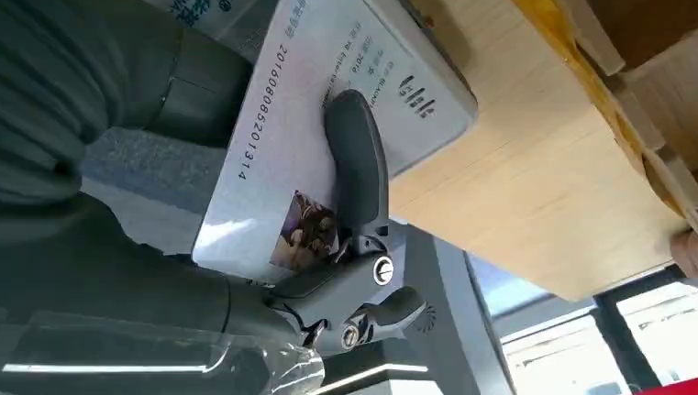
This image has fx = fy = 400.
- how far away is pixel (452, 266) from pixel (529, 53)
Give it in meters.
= 1.281
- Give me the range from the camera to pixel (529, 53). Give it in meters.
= 0.172
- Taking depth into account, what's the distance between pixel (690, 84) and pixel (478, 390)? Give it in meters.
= 1.109
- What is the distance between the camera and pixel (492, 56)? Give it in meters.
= 0.171
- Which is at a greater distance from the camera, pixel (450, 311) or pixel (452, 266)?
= pixel (452, 266)
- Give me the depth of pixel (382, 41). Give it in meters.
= 0.119
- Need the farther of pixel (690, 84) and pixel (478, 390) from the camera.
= pixel (478, 390)
